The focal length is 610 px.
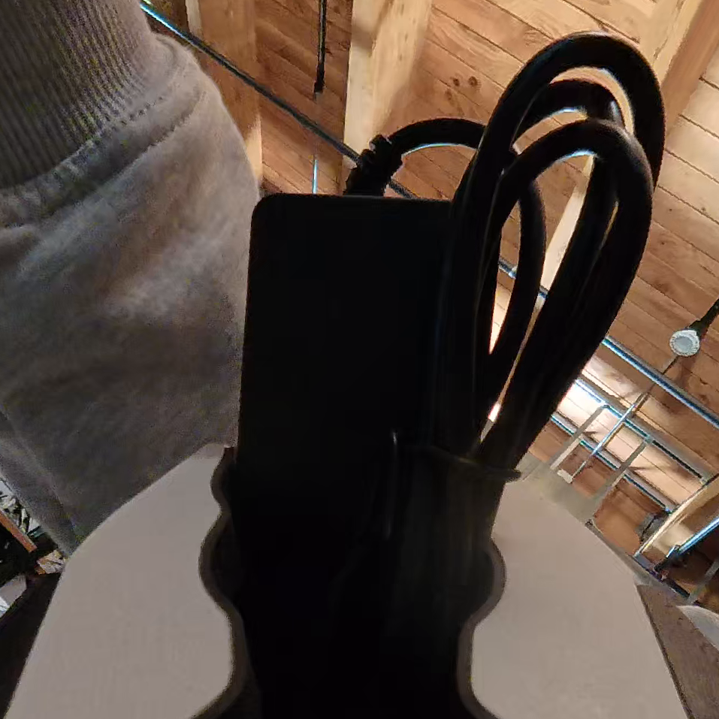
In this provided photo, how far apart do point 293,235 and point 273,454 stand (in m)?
0.038

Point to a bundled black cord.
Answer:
(565, 264)

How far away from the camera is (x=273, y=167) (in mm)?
4728

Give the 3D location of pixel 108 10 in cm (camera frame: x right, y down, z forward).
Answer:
(-5.9, -7.8, 16.6)

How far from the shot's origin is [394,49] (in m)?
3.174

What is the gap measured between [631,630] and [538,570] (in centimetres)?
1.6

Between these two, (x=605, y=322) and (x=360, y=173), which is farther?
(x=360, y=173)

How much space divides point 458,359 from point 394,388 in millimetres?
14

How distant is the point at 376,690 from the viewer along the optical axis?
0.098 meters

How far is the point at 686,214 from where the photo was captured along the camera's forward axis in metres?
2.710

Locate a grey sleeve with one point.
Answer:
(19, 155)

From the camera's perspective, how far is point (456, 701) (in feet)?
0.219

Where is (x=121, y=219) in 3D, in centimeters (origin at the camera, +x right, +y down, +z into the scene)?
(-6.1, -3.3, 16.9)

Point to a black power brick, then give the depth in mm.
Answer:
[330,404], 109 mm

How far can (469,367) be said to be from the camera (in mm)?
96

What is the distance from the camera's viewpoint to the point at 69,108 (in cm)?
16.3

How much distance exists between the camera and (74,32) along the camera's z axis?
0.161m

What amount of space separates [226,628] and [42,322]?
0.123 meters
